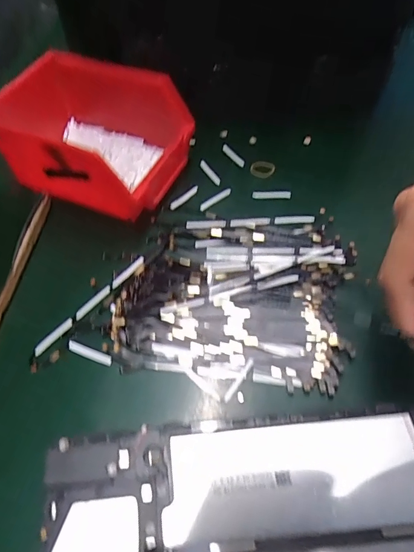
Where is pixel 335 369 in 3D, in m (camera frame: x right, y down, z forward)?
(0.081, 0.059, 0.259)

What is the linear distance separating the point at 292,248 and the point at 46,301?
0.19 m

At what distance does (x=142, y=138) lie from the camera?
0.40 m

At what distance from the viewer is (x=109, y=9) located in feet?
1.34

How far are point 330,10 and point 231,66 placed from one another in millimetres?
110

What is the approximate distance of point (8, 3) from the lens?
30.79 inches

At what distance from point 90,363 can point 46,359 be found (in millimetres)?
31

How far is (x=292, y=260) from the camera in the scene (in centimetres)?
31.6

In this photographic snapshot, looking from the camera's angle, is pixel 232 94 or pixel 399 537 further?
pixel 232 94

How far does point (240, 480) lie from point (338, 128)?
0.35 m

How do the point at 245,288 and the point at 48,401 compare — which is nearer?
the point at 48,401

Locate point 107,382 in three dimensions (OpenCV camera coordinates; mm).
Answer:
(-65, 70, 262)

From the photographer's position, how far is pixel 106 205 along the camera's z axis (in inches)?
13.29

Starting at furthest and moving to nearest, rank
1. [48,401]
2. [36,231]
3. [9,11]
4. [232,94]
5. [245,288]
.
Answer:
[9,11]
[232,94]
[36,231]
[245,288]
[48,401]

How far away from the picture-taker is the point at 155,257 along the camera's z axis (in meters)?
0.32

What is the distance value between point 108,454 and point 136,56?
0.40 metres

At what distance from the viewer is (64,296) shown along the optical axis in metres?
0.30

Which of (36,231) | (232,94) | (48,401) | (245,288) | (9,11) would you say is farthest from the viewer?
(9,11)

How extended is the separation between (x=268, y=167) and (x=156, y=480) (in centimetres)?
28.2

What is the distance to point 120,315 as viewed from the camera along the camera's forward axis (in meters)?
0.28

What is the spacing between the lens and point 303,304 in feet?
0.95

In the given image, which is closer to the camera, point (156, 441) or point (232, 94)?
point (156, 441)

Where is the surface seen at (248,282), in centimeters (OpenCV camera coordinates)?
(3.0, 0.5, 30.1)
